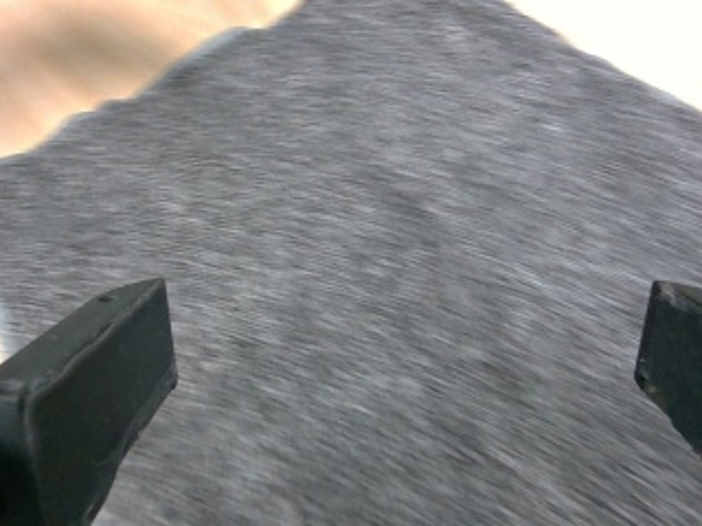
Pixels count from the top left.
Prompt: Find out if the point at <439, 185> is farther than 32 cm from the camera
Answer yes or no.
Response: no

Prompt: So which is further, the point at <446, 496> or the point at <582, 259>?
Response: The point at <582, 259> is further away.

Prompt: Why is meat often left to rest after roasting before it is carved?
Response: Resting helps the meat keep its juices when it is cut.

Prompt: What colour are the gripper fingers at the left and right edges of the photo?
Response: Black

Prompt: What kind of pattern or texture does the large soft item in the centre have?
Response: Mottled, heathered streaks

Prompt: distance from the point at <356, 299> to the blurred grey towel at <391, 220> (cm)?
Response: That's roughly 4 cm.

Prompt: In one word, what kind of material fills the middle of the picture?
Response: Fabric

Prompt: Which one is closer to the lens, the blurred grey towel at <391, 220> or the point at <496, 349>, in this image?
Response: The nearer one is the point at <496, 349>.

